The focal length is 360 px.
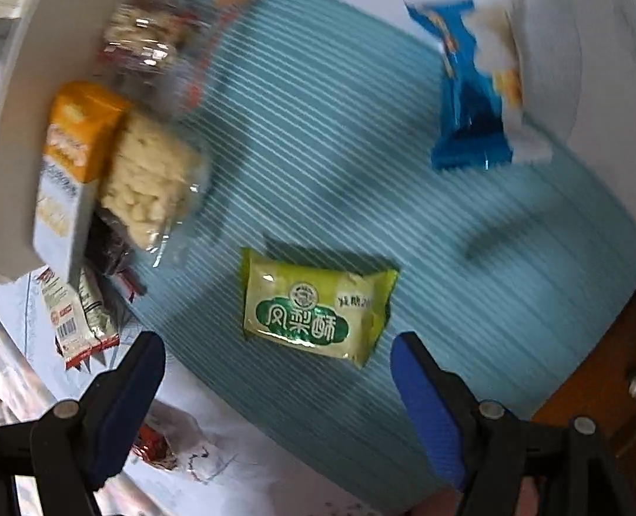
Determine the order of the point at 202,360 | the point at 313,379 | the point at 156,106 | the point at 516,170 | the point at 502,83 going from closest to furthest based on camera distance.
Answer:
the point at 502,83 < the point at 516,170 < the point at 156,106 < the point at 313,379 < the point at 202,360

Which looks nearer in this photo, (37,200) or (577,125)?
(577,125)

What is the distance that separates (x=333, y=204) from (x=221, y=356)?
11.4 centimetres

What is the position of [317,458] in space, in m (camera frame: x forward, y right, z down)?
(0.205, 0.003, 0.128)

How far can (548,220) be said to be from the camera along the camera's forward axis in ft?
0.458

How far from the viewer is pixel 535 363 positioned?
15.4cm

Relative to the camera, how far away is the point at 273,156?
171 mm

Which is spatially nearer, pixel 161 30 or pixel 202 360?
pixel 161 30

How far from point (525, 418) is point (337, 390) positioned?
0.110 meters

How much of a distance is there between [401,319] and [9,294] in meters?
0.401

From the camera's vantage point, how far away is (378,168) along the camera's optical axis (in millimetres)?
158

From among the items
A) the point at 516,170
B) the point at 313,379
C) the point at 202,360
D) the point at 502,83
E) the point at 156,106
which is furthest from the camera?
the point at 202,360

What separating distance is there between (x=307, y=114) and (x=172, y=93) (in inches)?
2.82

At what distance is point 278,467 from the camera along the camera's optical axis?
217mm

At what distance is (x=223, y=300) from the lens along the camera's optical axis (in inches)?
7.80

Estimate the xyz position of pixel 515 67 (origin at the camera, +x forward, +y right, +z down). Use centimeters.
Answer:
(10.9, 7.8, -7.1)

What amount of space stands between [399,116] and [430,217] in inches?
1.85

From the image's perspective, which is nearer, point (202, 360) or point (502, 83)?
point (502, 83)

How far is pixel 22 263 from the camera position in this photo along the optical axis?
18.3cm

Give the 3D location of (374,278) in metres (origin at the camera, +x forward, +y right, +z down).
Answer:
(0.160, 0.025, 0.009)

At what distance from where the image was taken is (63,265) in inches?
6.83

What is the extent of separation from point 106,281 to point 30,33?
17.6 centimetres

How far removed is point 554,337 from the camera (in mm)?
149
